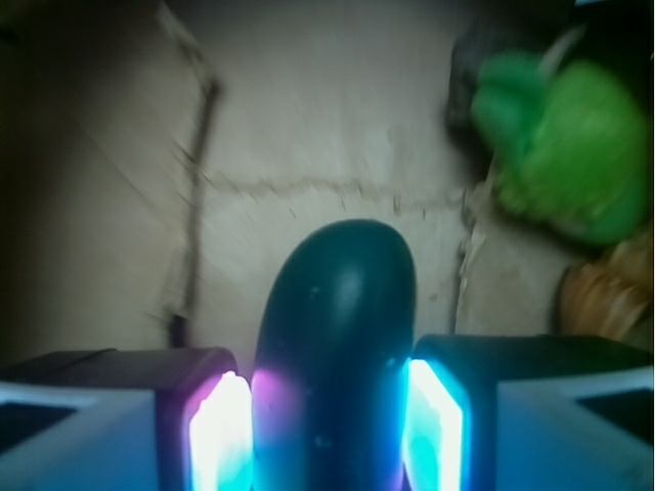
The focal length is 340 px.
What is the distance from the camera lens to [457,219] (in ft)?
0.42

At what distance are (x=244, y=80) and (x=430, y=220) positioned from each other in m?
0.09

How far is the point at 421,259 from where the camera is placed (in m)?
0.13

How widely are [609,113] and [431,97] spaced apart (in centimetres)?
6.3

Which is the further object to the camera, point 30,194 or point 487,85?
point 30,194

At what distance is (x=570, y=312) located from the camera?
0.379 ft

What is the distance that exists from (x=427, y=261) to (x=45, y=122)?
163 millimetres

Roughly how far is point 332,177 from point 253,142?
0.110 feet

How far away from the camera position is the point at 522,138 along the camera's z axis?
94 millimetres

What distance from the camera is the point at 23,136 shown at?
0.13 meters

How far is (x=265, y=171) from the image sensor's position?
13.1cm

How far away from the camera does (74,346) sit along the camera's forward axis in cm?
12.5

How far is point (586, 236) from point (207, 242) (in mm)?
135

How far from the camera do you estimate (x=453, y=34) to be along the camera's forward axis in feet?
0.43

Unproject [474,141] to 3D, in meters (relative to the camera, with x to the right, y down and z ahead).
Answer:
(0.065, -0.043, 0.131)

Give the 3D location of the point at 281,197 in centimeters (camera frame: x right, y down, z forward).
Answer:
(-1.1, -2.0, 13.1)

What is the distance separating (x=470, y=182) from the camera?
0.13 metres

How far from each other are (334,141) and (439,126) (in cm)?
4.2

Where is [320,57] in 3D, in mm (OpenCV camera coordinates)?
(4, -77, 132)
